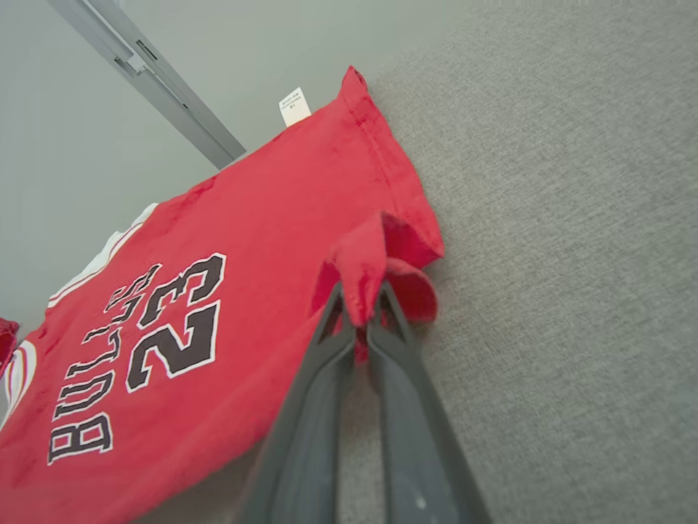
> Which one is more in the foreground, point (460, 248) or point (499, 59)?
point (460, 248)
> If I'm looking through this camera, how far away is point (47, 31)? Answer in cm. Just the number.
53.1
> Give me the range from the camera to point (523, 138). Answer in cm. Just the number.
18.1
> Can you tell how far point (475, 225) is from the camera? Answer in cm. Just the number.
16.6
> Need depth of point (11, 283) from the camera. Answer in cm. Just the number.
83.4
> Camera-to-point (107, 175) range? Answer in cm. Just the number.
70.1
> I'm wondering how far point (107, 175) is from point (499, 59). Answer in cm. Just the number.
74.2
